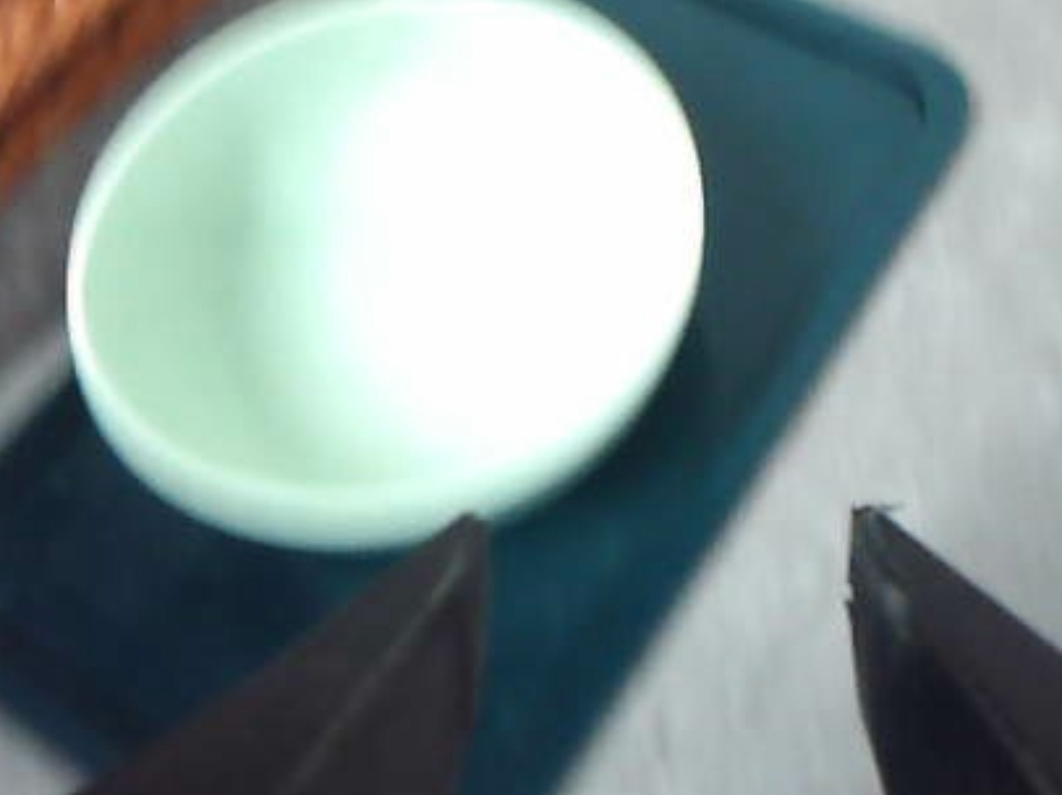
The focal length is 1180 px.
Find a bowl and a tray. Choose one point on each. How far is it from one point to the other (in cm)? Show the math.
Bowl: pixel (383, 275), depth ≈ 29.7 cm
Tray: pixel (92, 608), depth ≈ 27.2 cm
Gap in the image plane ≈ 9.7 cm
Depth gap = 29.7 − 27.2 = 2.5 cm
Straight-line distance = √(gap in the image plane² + depth gap²) = √(9.7² + 2.5²) = 10.0 cm
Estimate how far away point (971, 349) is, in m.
0.293
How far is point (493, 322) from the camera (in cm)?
29.4
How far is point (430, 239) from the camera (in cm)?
29.9
